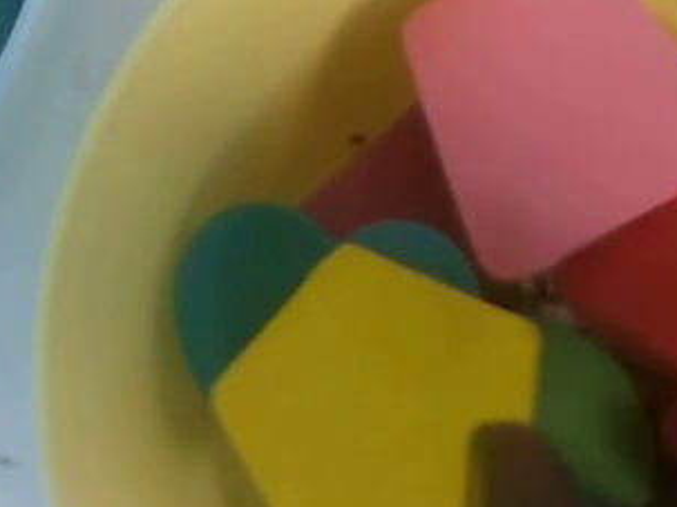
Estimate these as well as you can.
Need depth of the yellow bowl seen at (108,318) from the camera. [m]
About 0.150 meters.
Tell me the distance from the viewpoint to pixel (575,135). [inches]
About 6.3 inches.
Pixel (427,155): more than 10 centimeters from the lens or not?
Yes.
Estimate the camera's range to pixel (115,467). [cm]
About 15.0 centimeters.
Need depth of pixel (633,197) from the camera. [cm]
About 15.8 centimeters.
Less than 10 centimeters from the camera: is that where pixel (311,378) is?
No.
